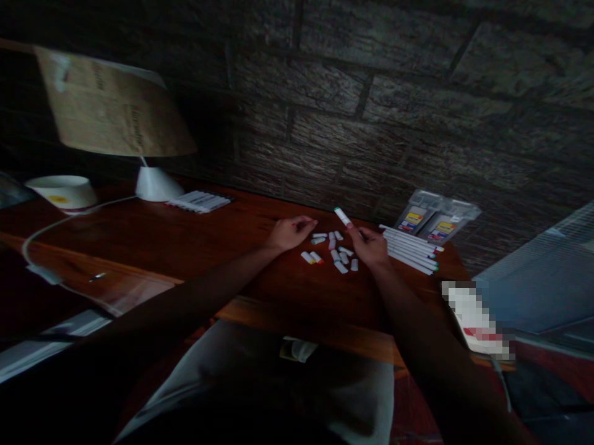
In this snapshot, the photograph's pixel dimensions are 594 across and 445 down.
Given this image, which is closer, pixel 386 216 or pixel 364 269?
pixel 364 269

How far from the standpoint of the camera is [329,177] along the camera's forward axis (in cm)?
56.0

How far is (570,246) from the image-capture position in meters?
1.424

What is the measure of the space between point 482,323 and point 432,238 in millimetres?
261

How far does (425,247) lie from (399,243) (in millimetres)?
69

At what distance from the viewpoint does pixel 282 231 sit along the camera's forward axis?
404 mm

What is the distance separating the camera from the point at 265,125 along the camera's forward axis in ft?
1.734

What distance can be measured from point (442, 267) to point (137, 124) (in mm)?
714

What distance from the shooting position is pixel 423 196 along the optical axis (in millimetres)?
436

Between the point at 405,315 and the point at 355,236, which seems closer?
the point at 405,315

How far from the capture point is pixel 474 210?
1.314 feet

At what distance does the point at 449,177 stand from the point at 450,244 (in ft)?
0.846

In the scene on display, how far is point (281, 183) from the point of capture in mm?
632

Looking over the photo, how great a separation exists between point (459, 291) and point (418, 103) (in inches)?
20.38

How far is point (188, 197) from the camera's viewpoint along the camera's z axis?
1.916 feet

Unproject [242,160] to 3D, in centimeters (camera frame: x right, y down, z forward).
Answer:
(-15.2, -24.1, 62.7)

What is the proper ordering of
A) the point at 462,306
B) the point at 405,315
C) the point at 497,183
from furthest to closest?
the point at 497,183
the point at 462,306
the point at 405,315

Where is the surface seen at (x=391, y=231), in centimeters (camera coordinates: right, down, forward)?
(26.1, 3.4, 50.5)

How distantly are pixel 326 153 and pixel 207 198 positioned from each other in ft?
1.161

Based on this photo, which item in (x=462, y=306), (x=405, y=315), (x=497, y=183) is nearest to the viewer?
(x=405, y=315)

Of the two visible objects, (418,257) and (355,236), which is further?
(418,257)

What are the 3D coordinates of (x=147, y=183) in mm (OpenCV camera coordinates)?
(-343, -123, 551)

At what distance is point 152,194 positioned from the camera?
0.561 metres
